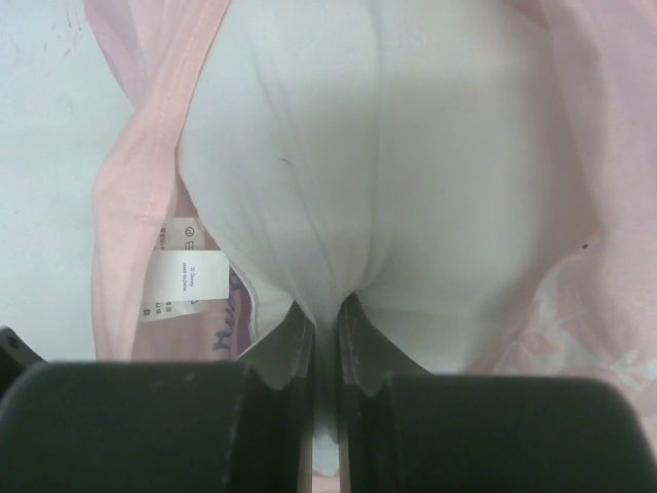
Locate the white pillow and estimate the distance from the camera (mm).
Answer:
(411, 154), 164 mm

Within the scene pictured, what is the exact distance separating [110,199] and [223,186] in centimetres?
4.6

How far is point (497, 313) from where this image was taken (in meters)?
0.167

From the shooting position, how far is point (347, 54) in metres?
0.160

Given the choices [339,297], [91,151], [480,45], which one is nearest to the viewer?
[339,297]

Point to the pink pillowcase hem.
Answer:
(132, 205)

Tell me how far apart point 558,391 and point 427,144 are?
0.475 feet

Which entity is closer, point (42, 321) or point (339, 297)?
point (339, 297)

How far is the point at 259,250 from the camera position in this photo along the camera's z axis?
0.155 m

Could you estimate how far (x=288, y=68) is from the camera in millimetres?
158

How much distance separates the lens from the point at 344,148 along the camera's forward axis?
0.528 ft

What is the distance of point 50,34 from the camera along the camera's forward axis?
0.417 meters

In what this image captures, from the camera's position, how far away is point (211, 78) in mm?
159

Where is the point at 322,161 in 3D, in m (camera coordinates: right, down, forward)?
(-0.003, -0.036, 0.159)

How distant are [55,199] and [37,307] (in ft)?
0.412

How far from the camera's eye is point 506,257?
16.5cm

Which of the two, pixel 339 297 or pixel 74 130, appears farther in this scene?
pixel 74 130

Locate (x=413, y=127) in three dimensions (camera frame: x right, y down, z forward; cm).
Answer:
(3.4, -5.1, 16.3)

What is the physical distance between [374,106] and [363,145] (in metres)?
0.016
